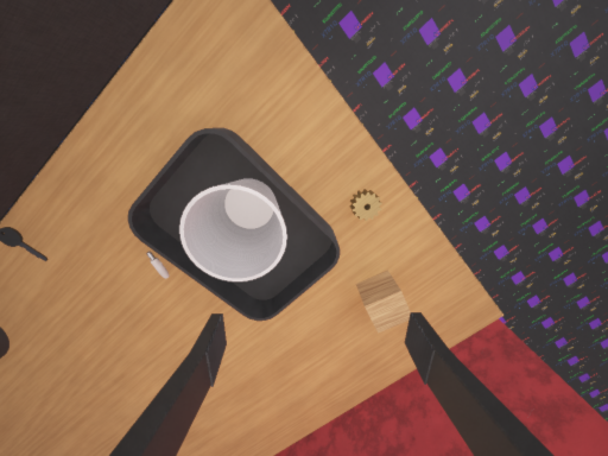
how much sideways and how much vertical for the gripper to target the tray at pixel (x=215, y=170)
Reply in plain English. 97 mm left and 50 mm up should do it.
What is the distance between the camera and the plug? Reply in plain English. Roughly 313 mm.
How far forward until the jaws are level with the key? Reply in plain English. Looks like 175 mm.
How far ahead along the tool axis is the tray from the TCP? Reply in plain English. Roughly 180 mm.
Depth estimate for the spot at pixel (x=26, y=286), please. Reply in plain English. Close to 325 mm.
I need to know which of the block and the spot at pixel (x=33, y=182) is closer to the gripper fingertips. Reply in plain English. The block is the closer one.
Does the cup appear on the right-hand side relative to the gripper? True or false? False.
